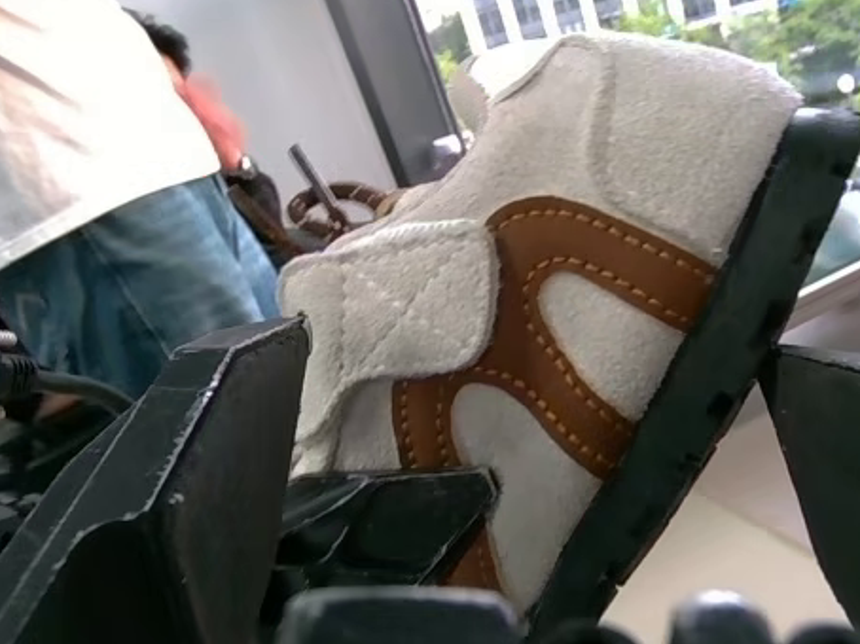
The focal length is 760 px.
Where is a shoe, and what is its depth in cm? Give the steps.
Pixel: (605, 262)
Opposite edges: (433, 468), (690, 46)
Apparent size = sqrt((690 - 433)**2 + (468 - 46)**2) = 494 px
Actual size ~ 7.6 cm
Distance = focal length * actual size / apparent size = 760 * 7.6 / 494 = 11.7 cm
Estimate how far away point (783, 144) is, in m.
0.098
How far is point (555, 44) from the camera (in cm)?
11.9
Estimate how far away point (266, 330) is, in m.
0.093
